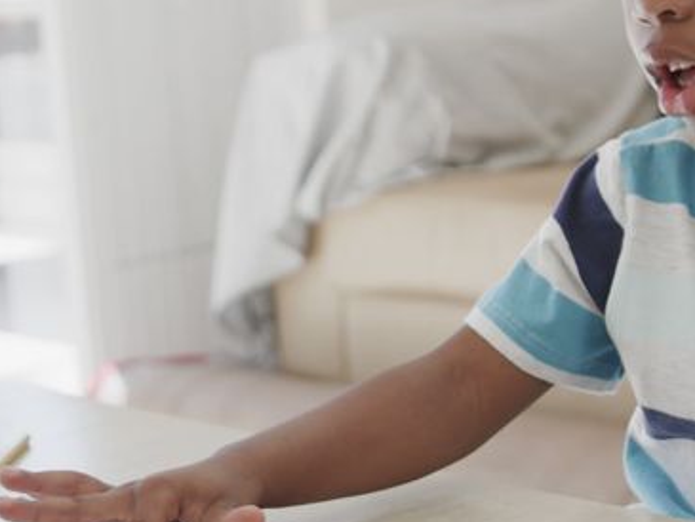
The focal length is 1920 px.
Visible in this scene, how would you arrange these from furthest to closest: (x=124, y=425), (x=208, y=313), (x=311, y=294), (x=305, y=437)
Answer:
(x=208, y=313)
(x=311, y=294)
(x=124, y=425)
(x=305, y=437)

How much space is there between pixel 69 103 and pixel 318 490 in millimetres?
2153

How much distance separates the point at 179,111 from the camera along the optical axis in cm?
307

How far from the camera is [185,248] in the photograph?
3.11m

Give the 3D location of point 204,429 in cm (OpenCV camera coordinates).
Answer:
(-8, 9, 102)

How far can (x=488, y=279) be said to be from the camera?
2.36 m

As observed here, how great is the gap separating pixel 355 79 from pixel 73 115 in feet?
1.86

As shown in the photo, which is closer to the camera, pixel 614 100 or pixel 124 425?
pixel 124 425

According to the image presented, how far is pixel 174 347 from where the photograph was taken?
3115mm

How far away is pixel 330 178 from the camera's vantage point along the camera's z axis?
2.61 metres

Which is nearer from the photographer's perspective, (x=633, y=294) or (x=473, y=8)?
(x=633, y=294)

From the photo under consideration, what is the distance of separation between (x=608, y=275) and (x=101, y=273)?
2073mm

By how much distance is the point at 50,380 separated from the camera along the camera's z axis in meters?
3.11

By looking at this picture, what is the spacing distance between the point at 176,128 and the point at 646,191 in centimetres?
213

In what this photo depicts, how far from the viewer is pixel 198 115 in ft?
10.2

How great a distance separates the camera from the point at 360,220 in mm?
2585

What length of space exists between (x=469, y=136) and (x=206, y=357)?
1.81ft

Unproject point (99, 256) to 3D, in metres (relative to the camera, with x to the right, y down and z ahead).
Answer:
(-0.39, -0.01, 3.00)

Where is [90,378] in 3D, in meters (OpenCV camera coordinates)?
(-0.41, 0.19, 3.04)

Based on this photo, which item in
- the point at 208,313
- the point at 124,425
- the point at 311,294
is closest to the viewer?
the point at 124,425

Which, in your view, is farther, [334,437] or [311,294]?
[311,294]

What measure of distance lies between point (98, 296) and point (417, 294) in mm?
689

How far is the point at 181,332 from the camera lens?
3.13 metres
